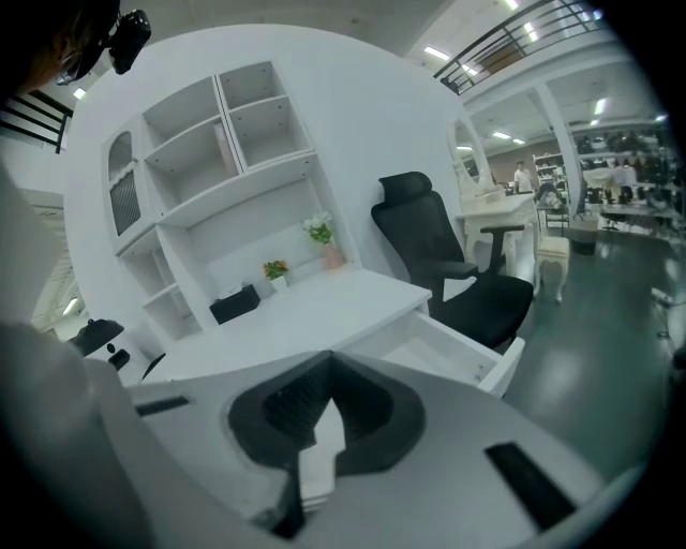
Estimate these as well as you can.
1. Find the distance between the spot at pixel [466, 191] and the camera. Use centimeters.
Around 108.0 cm.
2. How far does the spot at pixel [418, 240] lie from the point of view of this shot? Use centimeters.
82.6 cm, roughly.
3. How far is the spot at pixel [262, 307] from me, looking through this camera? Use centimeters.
About 66.9 cm.
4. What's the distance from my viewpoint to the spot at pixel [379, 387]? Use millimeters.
Approximately 62 mm.
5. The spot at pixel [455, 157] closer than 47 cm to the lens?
no
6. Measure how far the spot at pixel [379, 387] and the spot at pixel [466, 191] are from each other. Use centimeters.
170.0 cm or so.
